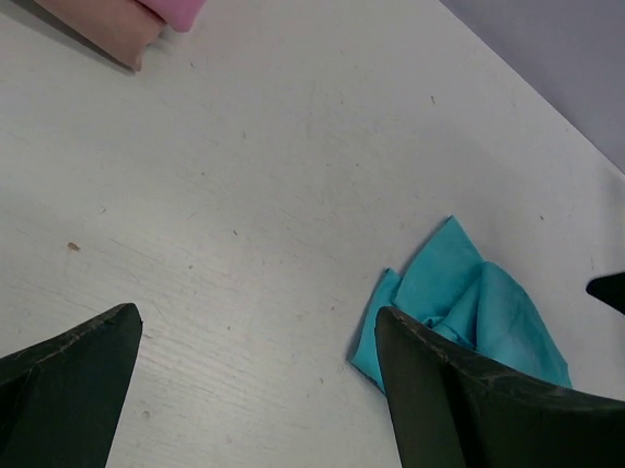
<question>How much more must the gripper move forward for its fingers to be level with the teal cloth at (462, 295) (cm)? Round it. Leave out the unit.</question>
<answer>14</answer>
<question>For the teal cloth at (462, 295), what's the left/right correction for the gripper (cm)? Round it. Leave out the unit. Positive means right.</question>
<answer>+18</answer>
